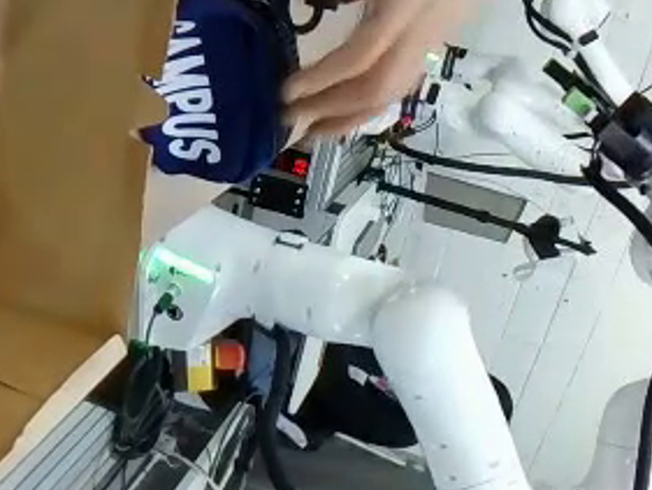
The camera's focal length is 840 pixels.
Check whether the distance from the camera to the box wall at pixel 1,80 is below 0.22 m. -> Nope
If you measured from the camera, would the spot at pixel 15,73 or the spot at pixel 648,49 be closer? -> The spot at pixel 15,73
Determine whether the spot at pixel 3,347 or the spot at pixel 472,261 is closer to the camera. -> The spot at pixel 3,347
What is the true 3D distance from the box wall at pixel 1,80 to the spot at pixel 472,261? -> 3.64 m
